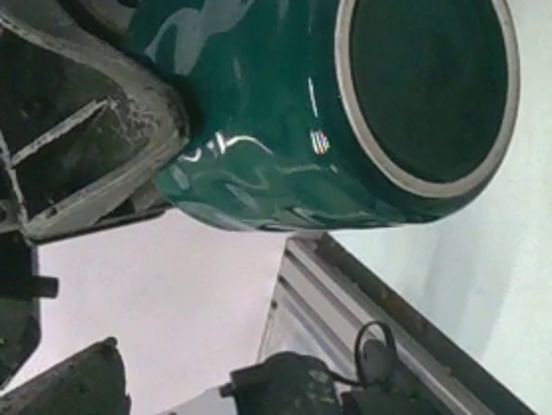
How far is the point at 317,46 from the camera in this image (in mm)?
198

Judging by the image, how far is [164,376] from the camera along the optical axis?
36.07 inches

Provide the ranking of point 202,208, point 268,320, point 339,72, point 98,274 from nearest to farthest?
point 339,72, point 202,208, point 98,274, point 268,320

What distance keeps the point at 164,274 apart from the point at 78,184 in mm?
612

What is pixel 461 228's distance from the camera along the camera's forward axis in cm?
63.2

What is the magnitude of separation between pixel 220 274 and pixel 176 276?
4.5 centimetres

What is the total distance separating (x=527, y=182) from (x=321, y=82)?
15.79 inches

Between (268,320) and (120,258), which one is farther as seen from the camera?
(268,320)

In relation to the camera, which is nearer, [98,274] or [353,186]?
[353,186]

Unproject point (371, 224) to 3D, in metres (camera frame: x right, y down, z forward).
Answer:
(0.025, 0.005, 0.222)

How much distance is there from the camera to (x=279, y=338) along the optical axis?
35.39 inches

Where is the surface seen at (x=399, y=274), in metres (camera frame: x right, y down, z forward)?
(0.103, 0.055, 0.704)

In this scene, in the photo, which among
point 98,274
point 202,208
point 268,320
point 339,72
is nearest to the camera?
point 339,72

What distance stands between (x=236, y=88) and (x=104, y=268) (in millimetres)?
661

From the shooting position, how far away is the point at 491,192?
23.71 inches

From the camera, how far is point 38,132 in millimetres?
282

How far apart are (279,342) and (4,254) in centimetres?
52.9

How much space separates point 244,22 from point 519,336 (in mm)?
400

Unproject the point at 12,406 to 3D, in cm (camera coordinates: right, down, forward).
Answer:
(-3.3, 2.5, 11.2)

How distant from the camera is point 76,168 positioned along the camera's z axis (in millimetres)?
274

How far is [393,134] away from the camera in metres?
0.204

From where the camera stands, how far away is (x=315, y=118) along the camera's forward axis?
0.201 metres
